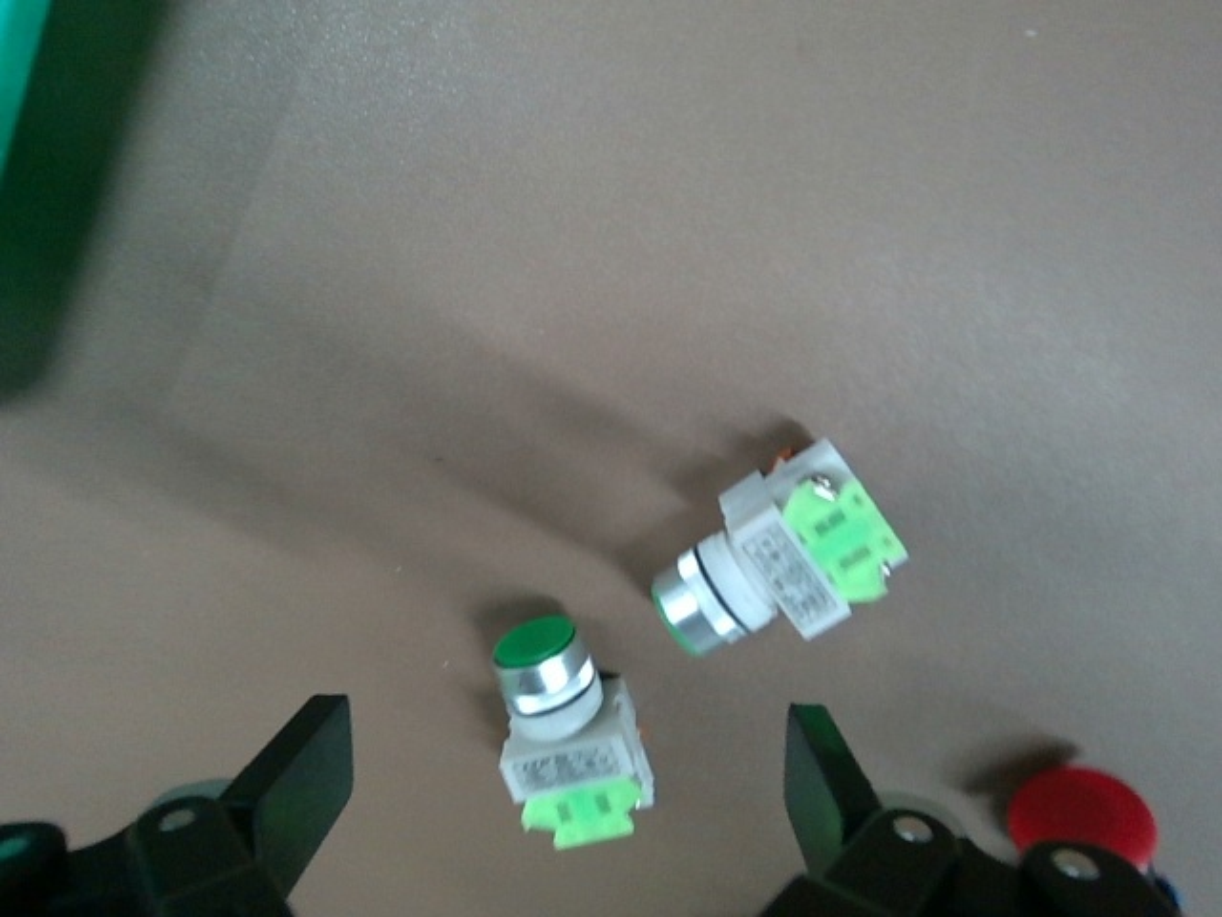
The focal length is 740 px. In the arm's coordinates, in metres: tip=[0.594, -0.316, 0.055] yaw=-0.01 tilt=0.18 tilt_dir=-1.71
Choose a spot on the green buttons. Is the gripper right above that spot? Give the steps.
Green buttons: at (564, 736)
Going straight down, the gripper lands at: (584, 637)
Offset right in the image ≈ -0.006 m
Offset up in the image ≈ -0.025 m
Image right, in the arm's axes = (cos(yaw), sin(yaw)) = (cos(-0.01), sin(-0.01)) = (1.000, -0.010)
Image up, in the arm's axes = (-sin(yaw), cos(yaw)) = (0.010, 1.000)
Move = offset right × image right + offset up × image up = -0.006 × (1.000, -0.010) + (-0.025) × (0.010, 1.000) = (-0.006, -0.025) m
Target = tip + move = (0.594, -0.316) + (-0.006, -0.025) = (0.588, -0.341) m
Distance to move = √((-0.006)² + (-0.025)²) = 0.026 m
Lined up (within 0.02 m)? 0.026 ≥ 0.02, so no
